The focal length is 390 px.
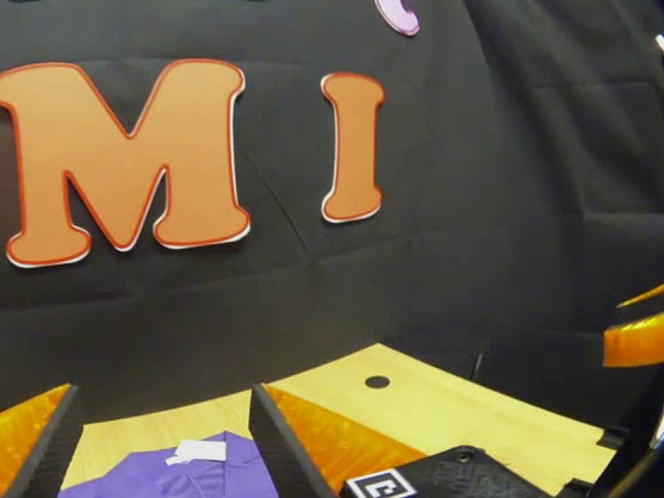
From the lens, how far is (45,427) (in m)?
0.08

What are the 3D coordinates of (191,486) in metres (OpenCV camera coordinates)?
(-0.165, 0.418, 0.456)

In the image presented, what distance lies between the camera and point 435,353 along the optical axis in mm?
1171

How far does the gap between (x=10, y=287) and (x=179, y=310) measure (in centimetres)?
27.6

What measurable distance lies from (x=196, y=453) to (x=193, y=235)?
1.374 ft

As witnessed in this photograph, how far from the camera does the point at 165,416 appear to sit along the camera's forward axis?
632 mm

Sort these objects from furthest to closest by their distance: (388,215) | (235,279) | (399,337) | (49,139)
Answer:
(399,337) > (388,215) > (235,279) > (49,139)

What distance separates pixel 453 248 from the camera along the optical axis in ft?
3.46

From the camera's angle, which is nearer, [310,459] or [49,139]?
[310,459]

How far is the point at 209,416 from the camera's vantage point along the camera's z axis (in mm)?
661

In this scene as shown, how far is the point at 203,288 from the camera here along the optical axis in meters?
0.60

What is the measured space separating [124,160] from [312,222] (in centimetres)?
35.7

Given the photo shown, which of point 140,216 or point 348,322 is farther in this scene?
point 348,322

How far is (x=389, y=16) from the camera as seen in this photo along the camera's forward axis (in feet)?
2.50

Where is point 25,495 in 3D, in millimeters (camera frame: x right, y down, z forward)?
(-56, 65, 47)

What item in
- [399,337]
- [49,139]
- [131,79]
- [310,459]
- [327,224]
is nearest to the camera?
[310,459]

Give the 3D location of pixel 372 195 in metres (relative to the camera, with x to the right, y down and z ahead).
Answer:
(0.088, -0.119, 0.786)

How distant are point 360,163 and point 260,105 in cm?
25.0

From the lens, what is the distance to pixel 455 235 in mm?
1048

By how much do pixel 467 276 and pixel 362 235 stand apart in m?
0.54

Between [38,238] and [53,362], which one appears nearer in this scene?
[38,238]

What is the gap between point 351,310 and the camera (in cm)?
84.0

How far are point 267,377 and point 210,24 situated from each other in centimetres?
76.8
